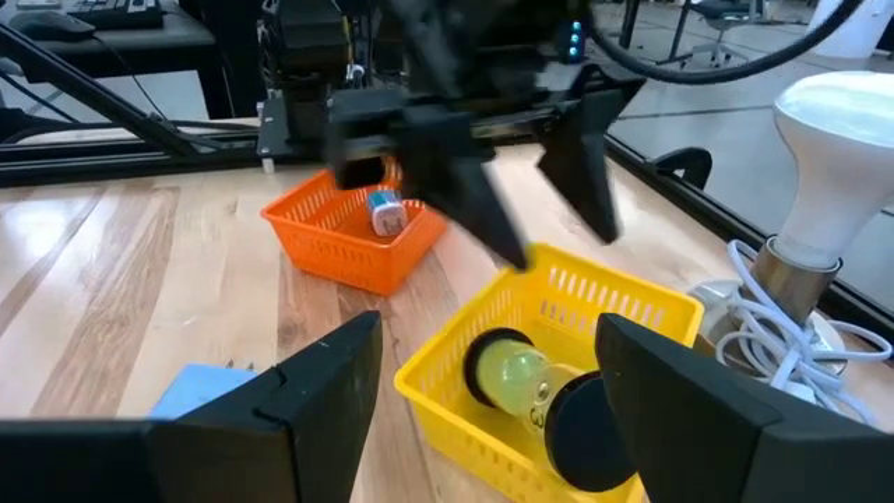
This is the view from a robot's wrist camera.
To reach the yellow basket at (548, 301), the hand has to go right.
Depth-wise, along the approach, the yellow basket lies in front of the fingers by 18.7cm.
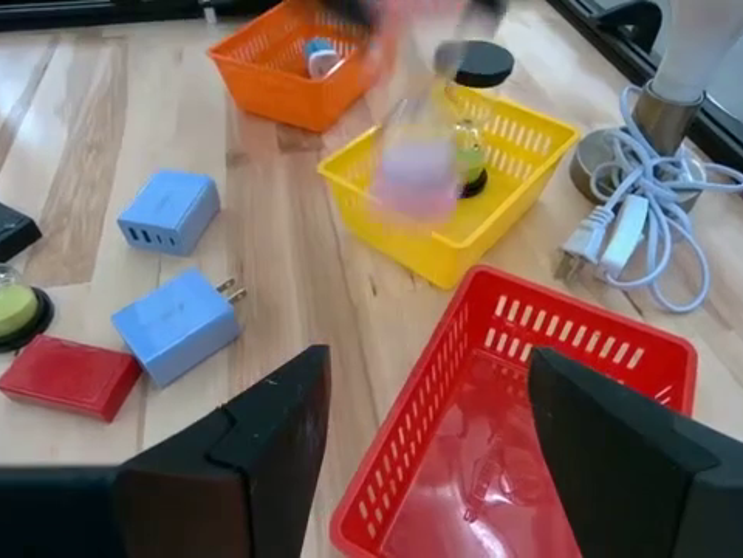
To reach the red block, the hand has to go left.
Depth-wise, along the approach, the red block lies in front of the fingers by 13.2cm.
